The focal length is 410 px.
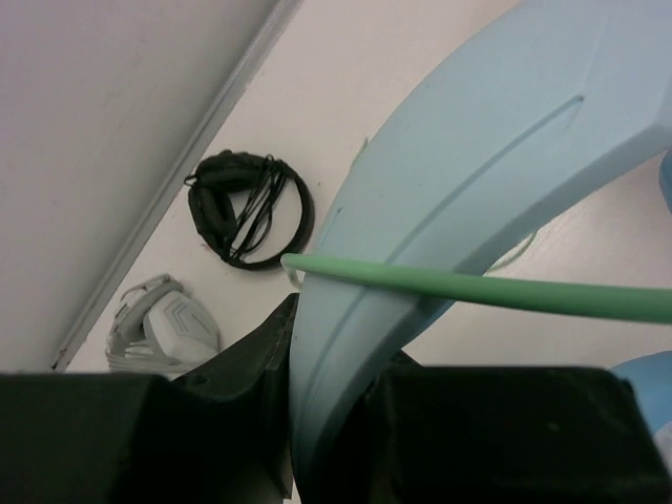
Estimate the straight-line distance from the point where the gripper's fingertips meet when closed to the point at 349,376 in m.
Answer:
0.08

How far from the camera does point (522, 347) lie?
1.557ft

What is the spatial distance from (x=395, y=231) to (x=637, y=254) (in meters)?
0.49

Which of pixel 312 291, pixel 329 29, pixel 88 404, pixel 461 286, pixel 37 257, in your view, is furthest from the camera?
pixel 37 257

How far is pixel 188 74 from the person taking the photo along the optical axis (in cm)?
64.4

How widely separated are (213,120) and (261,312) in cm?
33.6

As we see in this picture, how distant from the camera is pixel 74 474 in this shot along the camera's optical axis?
29 mm

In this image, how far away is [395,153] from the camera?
8.1 centimetres

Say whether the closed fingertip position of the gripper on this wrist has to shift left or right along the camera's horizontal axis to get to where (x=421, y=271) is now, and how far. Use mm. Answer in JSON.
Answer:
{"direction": "right", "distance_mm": 19}

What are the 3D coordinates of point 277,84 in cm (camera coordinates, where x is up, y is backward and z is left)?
(26.6, -62.9, 9.4)

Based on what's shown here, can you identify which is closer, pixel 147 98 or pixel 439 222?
pixel 439 222

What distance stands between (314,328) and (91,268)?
2.607ft

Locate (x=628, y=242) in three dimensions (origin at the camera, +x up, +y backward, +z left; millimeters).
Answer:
(17, -446, -318)

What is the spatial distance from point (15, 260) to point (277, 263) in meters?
0.42

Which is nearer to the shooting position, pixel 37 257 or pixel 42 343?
pixel 37 257

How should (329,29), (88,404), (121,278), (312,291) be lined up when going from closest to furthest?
(88,404) < (312,291) < (329,29) < (121,278)

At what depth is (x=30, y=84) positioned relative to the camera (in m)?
0.50

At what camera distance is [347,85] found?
0.59m

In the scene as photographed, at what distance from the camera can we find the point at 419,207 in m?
0.07

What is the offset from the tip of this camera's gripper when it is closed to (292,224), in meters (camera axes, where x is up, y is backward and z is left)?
(0.064, -0.447, 0.062)

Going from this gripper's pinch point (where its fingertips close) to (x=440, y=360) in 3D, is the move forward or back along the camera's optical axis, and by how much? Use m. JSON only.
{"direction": "forward", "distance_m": 0.357}

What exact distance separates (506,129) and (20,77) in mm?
627

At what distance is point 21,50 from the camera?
1.565ft

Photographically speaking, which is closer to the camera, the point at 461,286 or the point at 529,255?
the point at 461,286

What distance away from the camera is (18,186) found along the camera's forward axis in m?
0.56

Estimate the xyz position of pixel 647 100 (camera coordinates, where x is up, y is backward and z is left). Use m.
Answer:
(0.020, -0.053, -0.040)

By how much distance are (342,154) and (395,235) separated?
0.53m
